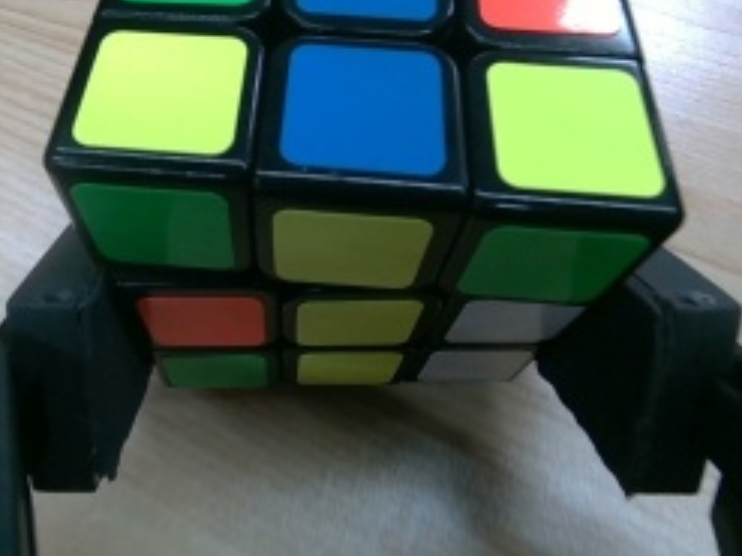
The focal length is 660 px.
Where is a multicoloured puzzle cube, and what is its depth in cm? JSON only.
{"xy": [355, 157], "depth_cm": 5.3}
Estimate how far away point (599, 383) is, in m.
0.075
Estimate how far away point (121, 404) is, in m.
0.074
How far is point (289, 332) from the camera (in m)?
0.074
